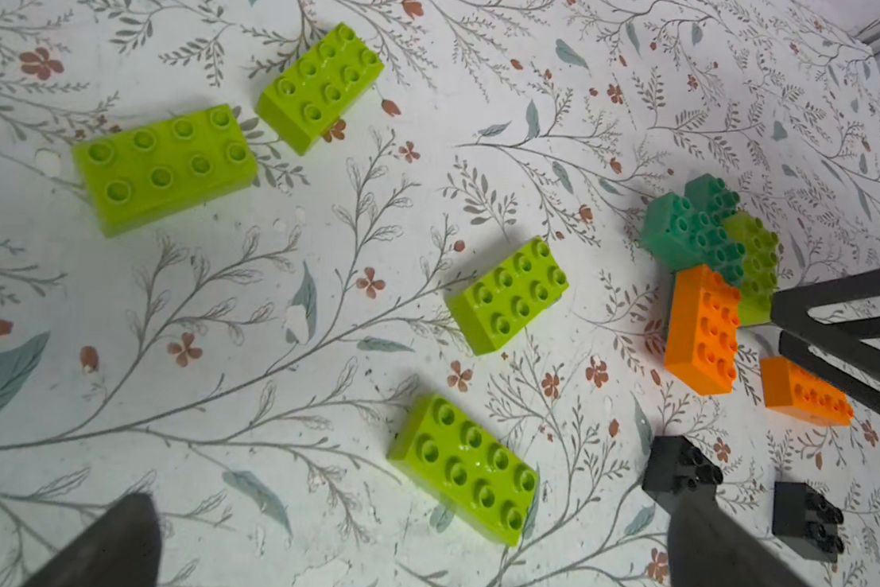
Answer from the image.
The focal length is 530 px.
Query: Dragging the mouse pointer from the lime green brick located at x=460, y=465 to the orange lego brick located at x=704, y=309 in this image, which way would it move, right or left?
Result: right
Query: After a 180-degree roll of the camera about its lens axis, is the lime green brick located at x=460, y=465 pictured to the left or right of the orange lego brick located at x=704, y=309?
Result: right
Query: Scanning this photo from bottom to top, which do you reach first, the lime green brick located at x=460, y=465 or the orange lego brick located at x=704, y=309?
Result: the lime green brick
